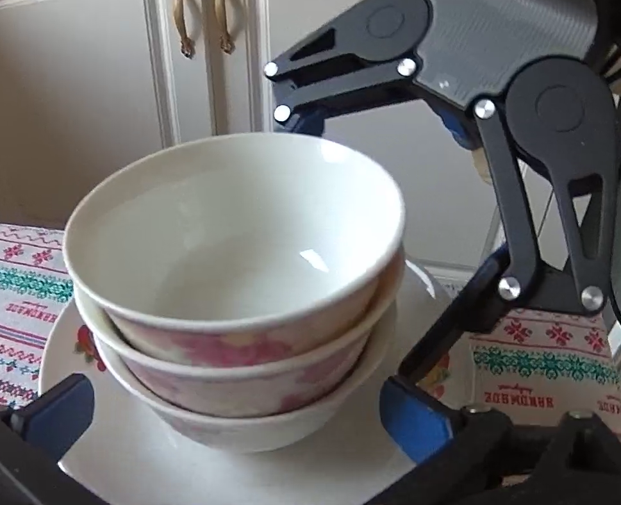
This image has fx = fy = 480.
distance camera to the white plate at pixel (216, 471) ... 0.183 m
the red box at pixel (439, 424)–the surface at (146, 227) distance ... not found
